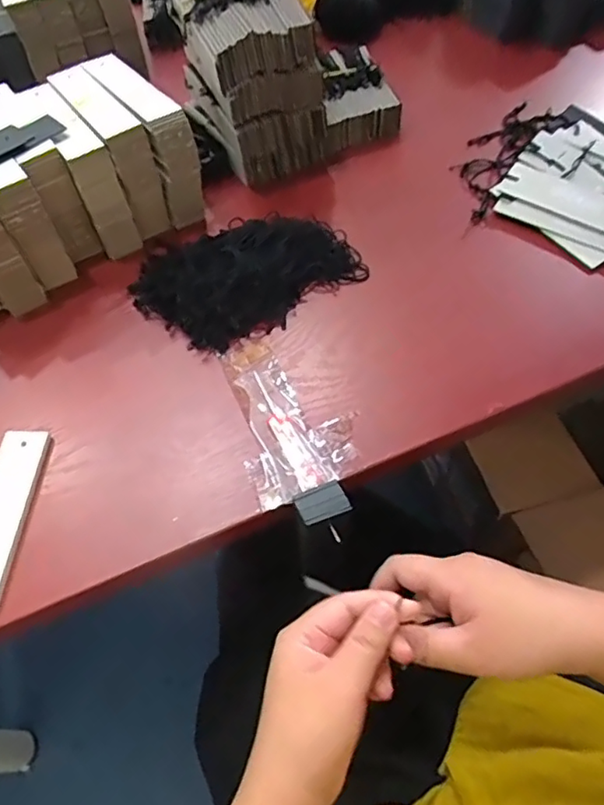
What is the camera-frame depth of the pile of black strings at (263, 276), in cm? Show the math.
Opposite edges: (147, 319), (344, 235)
True span across the line of sight: about 18.3 cm
Span in the image = sqrt((344 - 147)^2 + (319 - 235)^2) = 214 px
Focal length: about 560 px
Distance = focal length * true span / span in the image = 560 * 18.3 / 214 = 47.9 cm
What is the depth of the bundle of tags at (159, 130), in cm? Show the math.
Opposite edges: (109, 54), (202, 220)
True span across the line of sight: about 18.0 cm
Span in the image = sqrt((202 - 109)^2 + (220 - 54)^2) = 190 px
Distance = focal length * true span / span in the image = 560 * 18.0 / 190 = 53.1 cm
